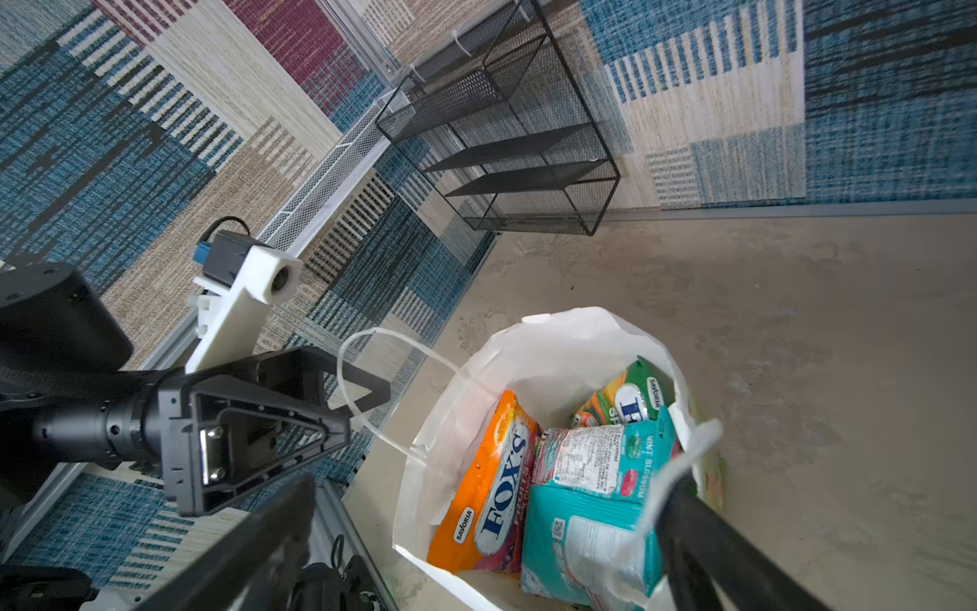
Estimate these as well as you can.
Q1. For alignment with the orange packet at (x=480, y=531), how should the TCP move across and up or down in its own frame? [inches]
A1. 0.1 in to the left / 7.0 in down.

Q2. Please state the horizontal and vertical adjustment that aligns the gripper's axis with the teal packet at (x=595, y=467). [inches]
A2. 3.2 in to the right / 5.0 in down.

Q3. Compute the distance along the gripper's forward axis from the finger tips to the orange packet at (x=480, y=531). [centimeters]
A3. 10.1 cm.

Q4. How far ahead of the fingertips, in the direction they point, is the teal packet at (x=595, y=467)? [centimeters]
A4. 11.5 cm.

